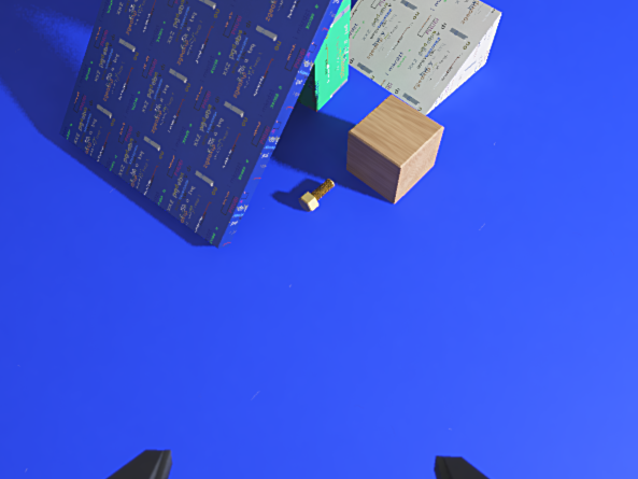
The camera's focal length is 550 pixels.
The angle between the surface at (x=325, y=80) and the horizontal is 90°.
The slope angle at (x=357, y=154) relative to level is 90°.
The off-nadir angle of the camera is 28°.
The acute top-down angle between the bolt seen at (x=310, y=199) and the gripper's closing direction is 45°.
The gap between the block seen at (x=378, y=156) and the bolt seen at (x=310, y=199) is 2 cm.
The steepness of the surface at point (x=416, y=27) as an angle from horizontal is 33°.
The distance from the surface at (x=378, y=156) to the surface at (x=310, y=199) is 6 cm.
